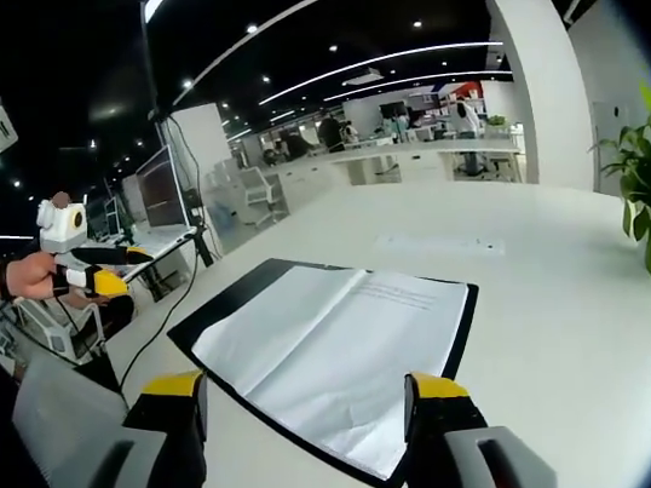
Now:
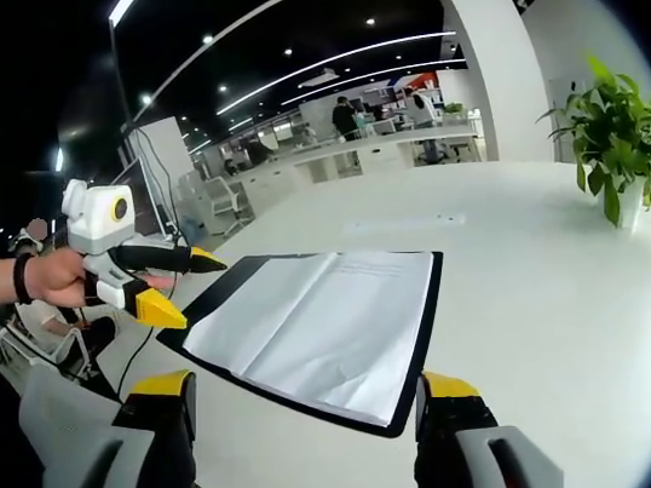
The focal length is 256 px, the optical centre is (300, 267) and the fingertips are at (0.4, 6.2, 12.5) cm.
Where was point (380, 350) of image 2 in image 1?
[397, 395]
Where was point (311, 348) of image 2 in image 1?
[324, 379]
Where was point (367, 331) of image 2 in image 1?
[386, 369]
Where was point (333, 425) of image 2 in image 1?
[335, 470]
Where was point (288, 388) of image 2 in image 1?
[293, 421]
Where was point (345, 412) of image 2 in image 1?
[347, 459]
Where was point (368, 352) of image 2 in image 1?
[383, 396]
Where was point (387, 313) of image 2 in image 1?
[412, 349]
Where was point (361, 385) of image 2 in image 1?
[368, 434]
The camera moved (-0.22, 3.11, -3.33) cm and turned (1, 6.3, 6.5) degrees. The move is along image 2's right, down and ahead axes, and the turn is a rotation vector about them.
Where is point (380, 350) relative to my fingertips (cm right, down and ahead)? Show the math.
Same point in image 1: (397, 395)
Lens distortion: too large to triangulate
Depth ≈ 26.0 cm
Right of the camera ≈ 8.8 cm
Down from the camera ≈ 9.1 cm
From the fingertips = (right, down, depth) − fingertips = (8.8, 9.1, 26.0) − (0.4, 6.2, 12.5) = (8.4, 2.9, 13.5) cm
If I closed now, would that point be between the fingertips? no
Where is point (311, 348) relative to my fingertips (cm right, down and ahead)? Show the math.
Same point in image 1: (324, 379)
Lens distortion: too large to triangulate
Depth ≈ 30.2 cm
Right of the camera ≈ 1.4 cm
Down from the camera ≈ 9.9 cm
From the fingertips = (right, down, depth) − fingertips = (1.4, 9.9, 30.2) − (0.4, 6.2, 12.5) = (1.0, 3.7, 17.7) cm
If I closed now, would that point be between the fingertips? no
